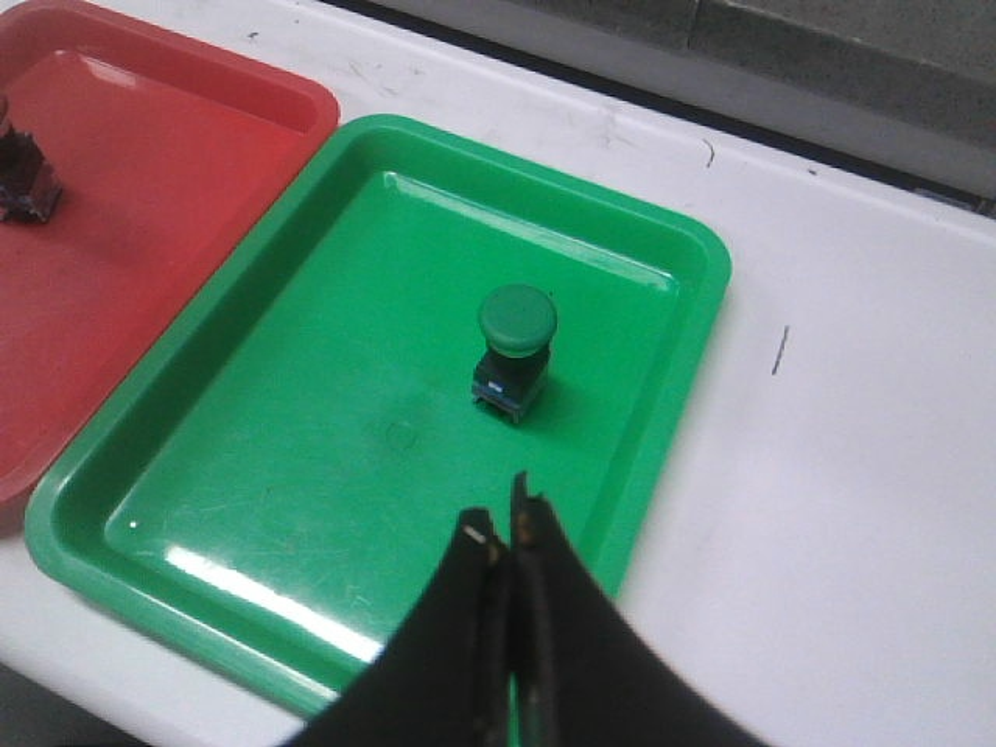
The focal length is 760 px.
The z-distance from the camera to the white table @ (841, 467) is 0.408 m.
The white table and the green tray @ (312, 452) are 0.278 m apart.
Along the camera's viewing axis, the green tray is 0.394 m out.
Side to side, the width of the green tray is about 0.257 m.
